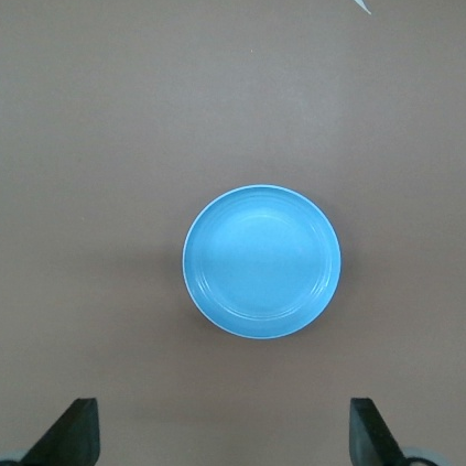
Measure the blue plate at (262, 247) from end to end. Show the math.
True span ≈ 19.6 cm
Opposite edges: (183, 262), (339, 262)
Span in pixels = 339 − 183 = 156 px
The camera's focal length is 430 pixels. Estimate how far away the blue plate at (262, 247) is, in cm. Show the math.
Distance from the camera = focal length × true span ÷ span in pixels = 430 × 19.6 ÷ 156 = 54.0 cm
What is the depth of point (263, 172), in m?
0.54
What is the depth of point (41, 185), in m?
0.54
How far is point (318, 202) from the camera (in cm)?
54.4
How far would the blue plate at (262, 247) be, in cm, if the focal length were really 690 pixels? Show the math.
Distance from the camera = focal length × true span ÷ span in pixels = 690 × 19.6 ÷ 156 = 86.7 cm
